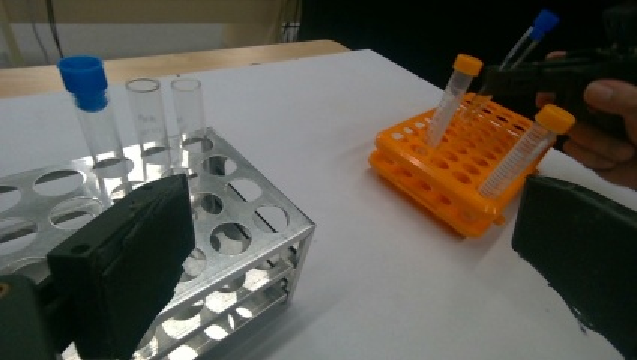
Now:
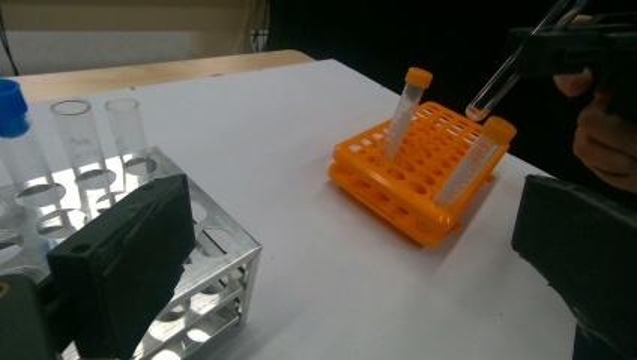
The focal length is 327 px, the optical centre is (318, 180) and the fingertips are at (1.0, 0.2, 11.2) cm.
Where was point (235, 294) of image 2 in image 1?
[283, 273]
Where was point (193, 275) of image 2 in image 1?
[253, 248]
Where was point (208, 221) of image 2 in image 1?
[264, 198]
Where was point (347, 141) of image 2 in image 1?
[390, 129]
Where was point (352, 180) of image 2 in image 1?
[393, 169]
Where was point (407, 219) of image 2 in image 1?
[450, 209]
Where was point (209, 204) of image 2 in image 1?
[264, 183]
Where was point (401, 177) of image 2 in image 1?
[445, 167]
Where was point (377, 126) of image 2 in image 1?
[420, 115]
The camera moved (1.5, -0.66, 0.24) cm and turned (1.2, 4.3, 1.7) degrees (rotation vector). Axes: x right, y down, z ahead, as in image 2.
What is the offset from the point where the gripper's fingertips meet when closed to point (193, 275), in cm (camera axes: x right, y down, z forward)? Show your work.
In image 1: (253, 248)
Lens distortion: small
Corrected for the turn = (253, 248) rotated by (-1.2, -4.3, -1.7) degrees = (229, 259)
Disparity in x = 229 - 193 = 36 px
Pixels from centre = 229 - 318 = -89 px
Depth = (focal length · move right - pixels from centre · move ahead) / disparity = (327 · 1.5 - (-89) · 0.24) / 36 = (490.5 - (-21.36)) / 36 = 511.86 / 36 = 14.2 cm
Right of the camera = (x - centre x) · depth / focal length = (193 - 318) · 14.2 / 327 = -5.4 cm
Down from the camera = (y - centre y) · depth / focal length = (275 - 180) · 14.2 / 327 = 4.1 cm
Offset = (right, down, depth) - fingertips = (-5.4, 4.1, 14.2) - (1.0, 0.2, 11.2) = (-6.4, 3.9, 3.0) cm
If I closed now, would that point be between the fingertips? no
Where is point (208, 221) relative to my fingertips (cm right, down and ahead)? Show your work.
In image 1: (264, 198)
Lens distortion: small
Corrected for the turn = (264, 198) rotated by (-1.2, -4.3, -1.7) degrees = (239, 207)
Disparity in x = 239 - 208 = 31 px
Pixels from centre = 239 - 318 = -79 px
Depth = (focal length · move right - pixels from centre · move ahead) / disparity = (327 · 1.5 - (-79) · 0.24) / 31 = (490.5 - (-18.96)) / 31 = 509.46 / 31 = 16.4 cm
Right of the camera = (x - centre x) · depth / focal length = (208 - 318) · 16.4 / 327 = -5.5 cm
Down from the camera = (y - centre y) · depth / focal length = (221 - 180) · 16.4 / 327 = 2.1 cm
Offset = (right, down, depth) - fingertips = (-5.5, 2.1, 16.4) - (1.0, 0.2, 11.2) = (-6.5, 1.9, 5.2) cm
If I closed now, would that point be between the fingertips? no
